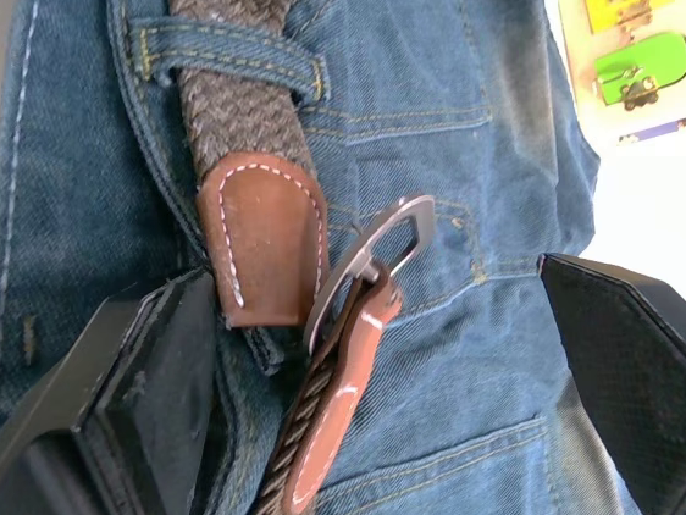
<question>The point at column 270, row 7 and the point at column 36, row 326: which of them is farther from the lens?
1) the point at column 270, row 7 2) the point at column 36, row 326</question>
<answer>1</answer>
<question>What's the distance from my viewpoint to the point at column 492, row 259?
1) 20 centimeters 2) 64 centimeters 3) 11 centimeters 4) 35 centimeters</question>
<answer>1</answer>
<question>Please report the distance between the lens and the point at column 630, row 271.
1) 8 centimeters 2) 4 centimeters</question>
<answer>1</answer>
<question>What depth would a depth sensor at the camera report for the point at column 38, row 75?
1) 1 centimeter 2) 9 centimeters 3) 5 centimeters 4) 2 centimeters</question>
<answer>2</answer>
